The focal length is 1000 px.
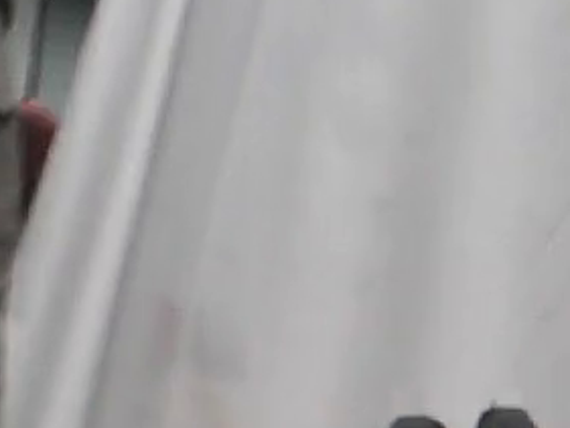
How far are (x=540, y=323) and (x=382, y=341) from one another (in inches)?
5.75

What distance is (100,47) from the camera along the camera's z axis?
95.8 cm

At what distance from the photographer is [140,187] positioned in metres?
0.982

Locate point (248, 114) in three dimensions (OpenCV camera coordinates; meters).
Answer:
(-0.033, -0.093, 0.955)

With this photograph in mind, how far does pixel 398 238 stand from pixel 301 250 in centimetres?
9.8

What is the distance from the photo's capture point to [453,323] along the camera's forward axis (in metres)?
0.829

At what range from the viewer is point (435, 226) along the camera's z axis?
0.850m

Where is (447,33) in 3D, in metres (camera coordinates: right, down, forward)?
(0.140, -0.156, 0.860)

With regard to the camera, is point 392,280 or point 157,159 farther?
point 157,159

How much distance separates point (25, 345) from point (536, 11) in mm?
580

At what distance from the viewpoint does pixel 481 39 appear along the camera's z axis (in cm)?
83.5

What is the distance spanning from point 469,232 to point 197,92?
1.016 ft

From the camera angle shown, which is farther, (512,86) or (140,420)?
(140,420)

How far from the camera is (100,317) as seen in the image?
39.27 inches

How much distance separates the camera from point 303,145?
0.923m

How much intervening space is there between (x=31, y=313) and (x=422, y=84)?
440 mm

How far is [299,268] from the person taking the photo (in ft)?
3.011

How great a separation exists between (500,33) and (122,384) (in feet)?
1.673

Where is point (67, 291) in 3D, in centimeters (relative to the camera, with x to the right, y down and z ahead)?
(-20.6, 7.5, 100.1)

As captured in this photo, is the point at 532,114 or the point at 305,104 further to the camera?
the point at 305,104

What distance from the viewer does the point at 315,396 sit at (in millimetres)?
899
